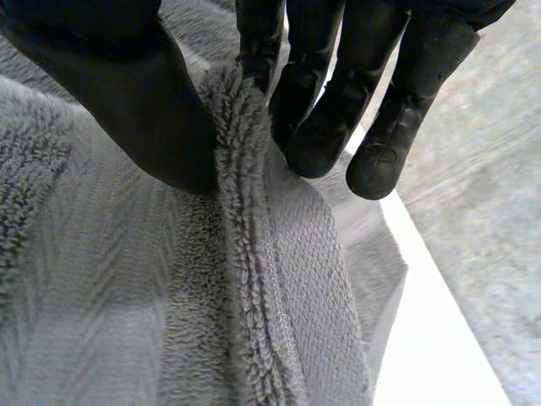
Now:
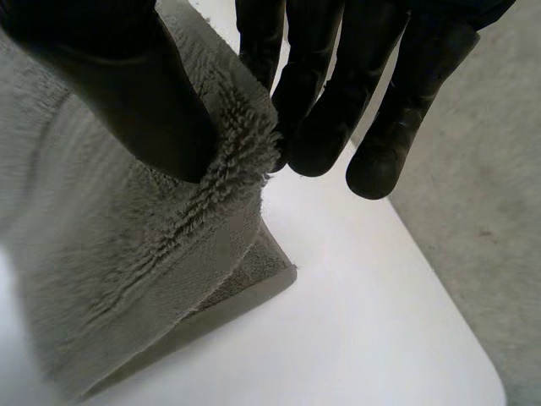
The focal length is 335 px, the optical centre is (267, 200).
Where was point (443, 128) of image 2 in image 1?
out of view
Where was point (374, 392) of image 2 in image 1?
out of view
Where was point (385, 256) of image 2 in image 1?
out of view
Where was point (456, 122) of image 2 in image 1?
out of view
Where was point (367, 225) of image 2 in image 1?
out of view
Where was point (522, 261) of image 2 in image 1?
out of view
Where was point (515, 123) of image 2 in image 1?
out of view
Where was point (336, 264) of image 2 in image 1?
out of view
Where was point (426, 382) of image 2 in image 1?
out of view
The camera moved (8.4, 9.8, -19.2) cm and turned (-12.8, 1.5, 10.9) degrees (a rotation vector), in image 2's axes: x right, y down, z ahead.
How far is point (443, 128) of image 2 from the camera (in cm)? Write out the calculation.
Match in image 1: out of view, so can't triangulate
Depth ≈ 55.8 cm
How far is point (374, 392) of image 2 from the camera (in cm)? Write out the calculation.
Match in image 1: out of view, so can't triangulate
Depth ≈ 39.7 cm
